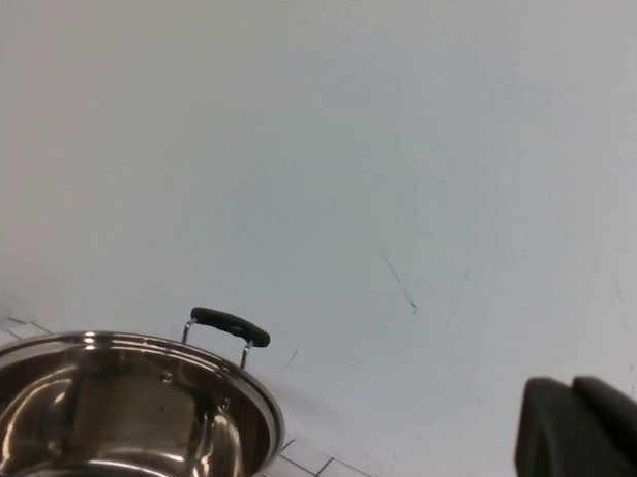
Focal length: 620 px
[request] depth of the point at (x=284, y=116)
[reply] From where the picture was taken, the point at (x=284, y=116) is about 61.4 centimeters away.
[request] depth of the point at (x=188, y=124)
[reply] From where the picture was taken, the point at (x=188, y=124) is about 66.0 centimeters away.
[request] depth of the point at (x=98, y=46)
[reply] From where the picture was taken, the point at (x=98, y=46) is about 68.1 centimeters away.
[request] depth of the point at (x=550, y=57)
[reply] From where the picture was taken, the point at (x=550, y=57) is about 50.7 centimeters away.
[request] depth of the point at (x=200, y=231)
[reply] From where the picture was taken, the point at (x=200, y=231) is about 68.2 centimeters away.
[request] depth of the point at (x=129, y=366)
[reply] From where the picture was taken, the point at (x=129, y=366) is about 51.7 centimeters away.
